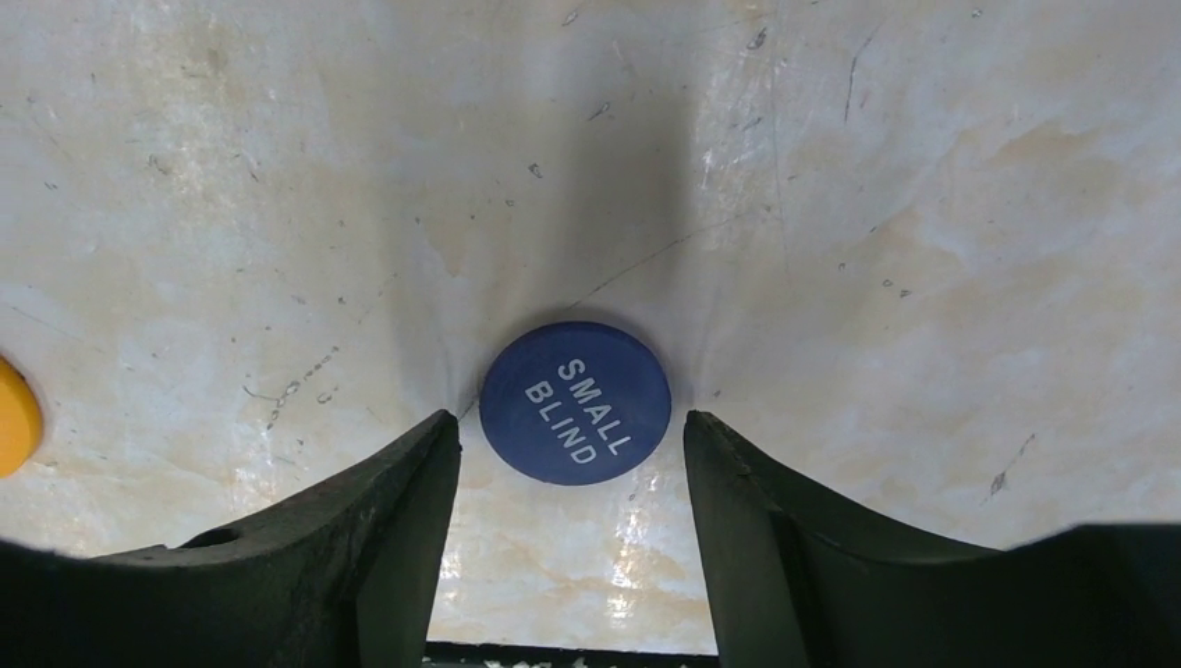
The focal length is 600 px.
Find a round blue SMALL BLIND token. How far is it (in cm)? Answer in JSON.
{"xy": [575, 397], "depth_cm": 14.1}
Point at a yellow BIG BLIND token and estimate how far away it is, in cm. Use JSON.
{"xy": [18, 402], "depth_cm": 14.3}
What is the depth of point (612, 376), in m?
0.139
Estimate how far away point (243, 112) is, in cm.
11.7
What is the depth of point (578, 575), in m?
0.184
